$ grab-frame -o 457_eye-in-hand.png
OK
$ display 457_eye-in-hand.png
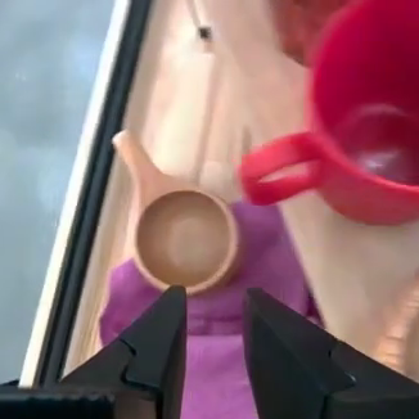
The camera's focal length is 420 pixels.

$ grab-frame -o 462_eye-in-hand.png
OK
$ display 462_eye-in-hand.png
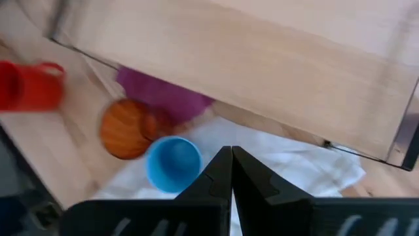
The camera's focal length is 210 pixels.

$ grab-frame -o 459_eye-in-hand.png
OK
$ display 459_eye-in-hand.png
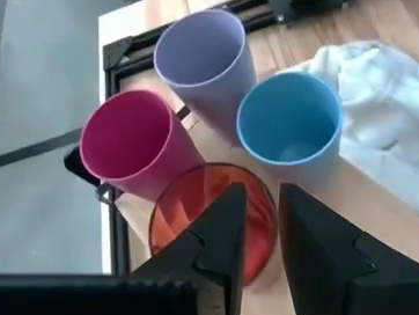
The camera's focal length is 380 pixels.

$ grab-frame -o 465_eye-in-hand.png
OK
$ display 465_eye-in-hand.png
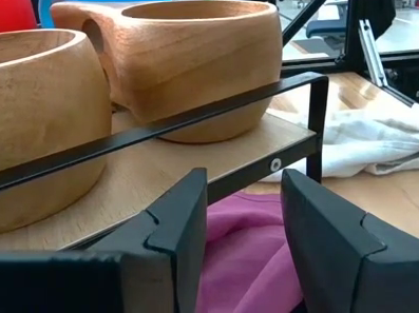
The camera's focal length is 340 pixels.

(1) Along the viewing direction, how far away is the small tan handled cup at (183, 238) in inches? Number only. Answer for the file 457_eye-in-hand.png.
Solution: 15.2
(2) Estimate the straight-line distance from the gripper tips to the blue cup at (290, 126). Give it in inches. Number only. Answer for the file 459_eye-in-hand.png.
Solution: 9.3
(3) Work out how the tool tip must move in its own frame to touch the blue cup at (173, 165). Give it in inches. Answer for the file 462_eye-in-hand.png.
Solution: 3.1 to the left, 5.6 down, 8.3 forward
